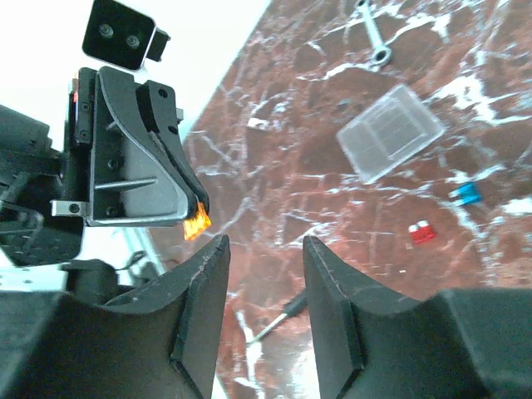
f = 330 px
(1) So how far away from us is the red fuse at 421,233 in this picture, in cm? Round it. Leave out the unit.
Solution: 29
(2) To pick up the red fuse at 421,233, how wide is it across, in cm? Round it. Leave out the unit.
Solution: 2
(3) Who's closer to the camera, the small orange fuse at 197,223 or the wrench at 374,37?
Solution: small orange fuse
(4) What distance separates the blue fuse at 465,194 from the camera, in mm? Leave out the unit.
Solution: 273
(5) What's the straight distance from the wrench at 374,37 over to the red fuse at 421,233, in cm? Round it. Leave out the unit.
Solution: 27
